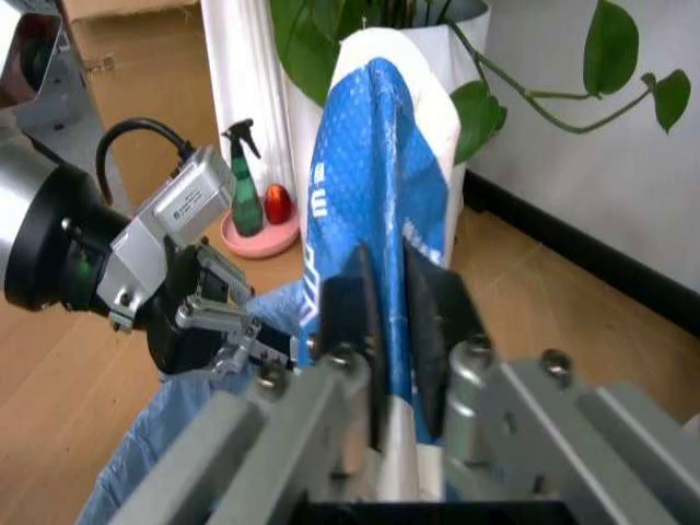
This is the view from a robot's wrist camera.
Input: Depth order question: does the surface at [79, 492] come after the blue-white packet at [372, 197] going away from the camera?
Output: Yes
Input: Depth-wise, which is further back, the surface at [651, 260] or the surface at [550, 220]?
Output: The surface at [550, 220]
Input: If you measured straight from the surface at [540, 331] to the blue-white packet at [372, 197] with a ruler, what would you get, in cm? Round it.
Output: 70 cm
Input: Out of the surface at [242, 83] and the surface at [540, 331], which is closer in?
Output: The surface at [540, 331]
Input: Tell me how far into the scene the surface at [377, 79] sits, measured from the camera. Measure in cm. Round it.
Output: 12 cm
